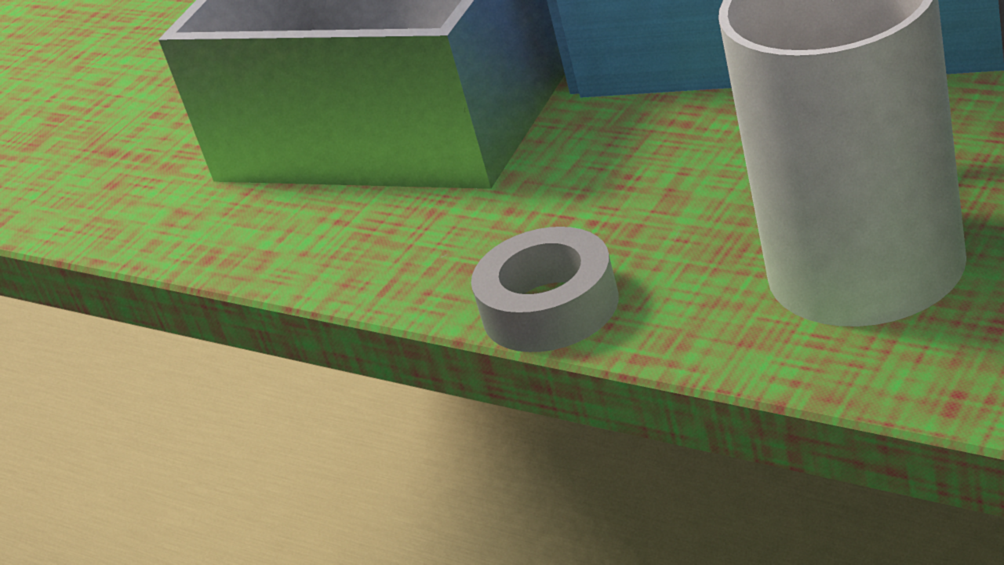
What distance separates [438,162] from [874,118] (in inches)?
9.30

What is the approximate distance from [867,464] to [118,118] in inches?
18.02

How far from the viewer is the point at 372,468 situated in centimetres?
175.7

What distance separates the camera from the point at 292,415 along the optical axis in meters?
1.85

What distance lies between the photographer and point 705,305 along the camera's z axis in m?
0.68

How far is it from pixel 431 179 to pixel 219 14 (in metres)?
0.13

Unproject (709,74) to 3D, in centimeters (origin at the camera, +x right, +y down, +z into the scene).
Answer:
(9.1, -9.1, 80.1)

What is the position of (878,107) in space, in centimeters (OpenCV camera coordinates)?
(12.3, -5.7, 59.9)

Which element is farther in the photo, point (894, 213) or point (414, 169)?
point (414, 169)

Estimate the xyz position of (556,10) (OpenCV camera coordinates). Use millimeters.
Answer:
(24, -119, 805)

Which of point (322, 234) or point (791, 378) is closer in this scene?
point (791, 378)

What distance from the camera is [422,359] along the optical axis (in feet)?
2.35

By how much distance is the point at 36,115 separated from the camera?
94.1 centimetres

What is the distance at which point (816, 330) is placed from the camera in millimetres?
654

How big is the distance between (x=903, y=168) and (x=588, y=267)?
0.421 ft

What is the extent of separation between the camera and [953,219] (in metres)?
0.64

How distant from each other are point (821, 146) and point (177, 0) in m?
0.51

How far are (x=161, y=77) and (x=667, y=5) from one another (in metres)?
0.29

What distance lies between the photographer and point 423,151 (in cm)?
78.3

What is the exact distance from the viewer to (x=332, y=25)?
2.951 feet
